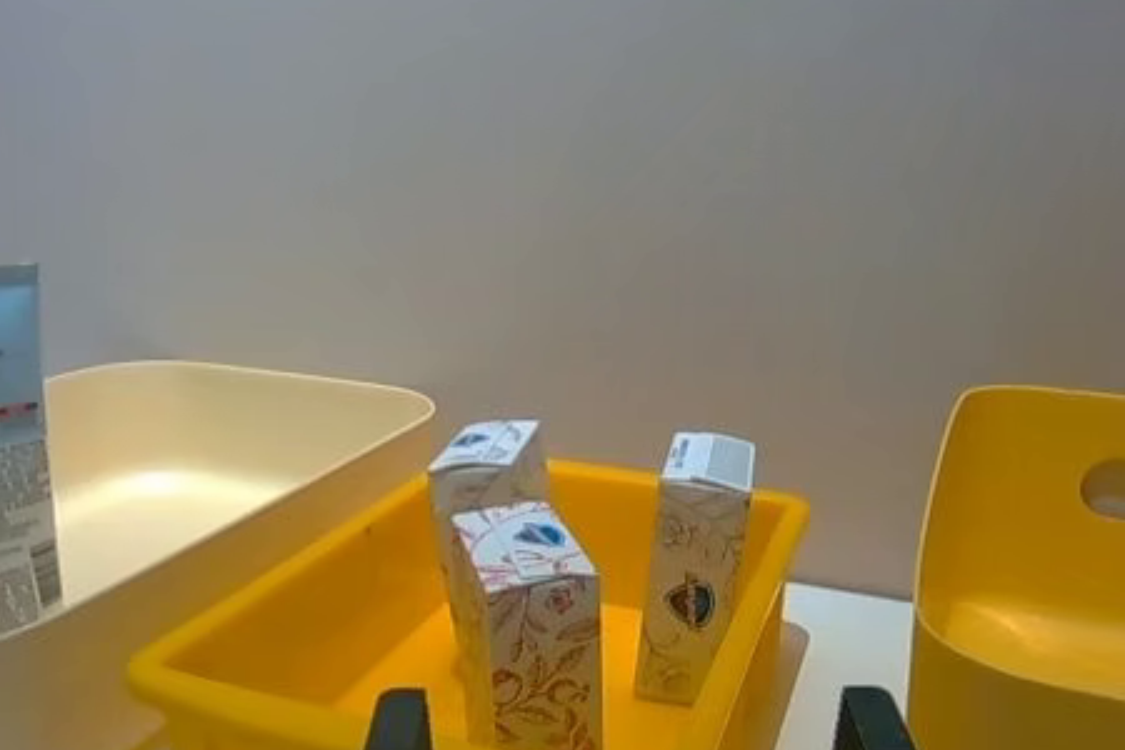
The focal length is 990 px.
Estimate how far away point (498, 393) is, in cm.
56.4
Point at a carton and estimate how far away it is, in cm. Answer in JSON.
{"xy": [706, 483], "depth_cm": 37.2}
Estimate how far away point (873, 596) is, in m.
0.525
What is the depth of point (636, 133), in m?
0.483
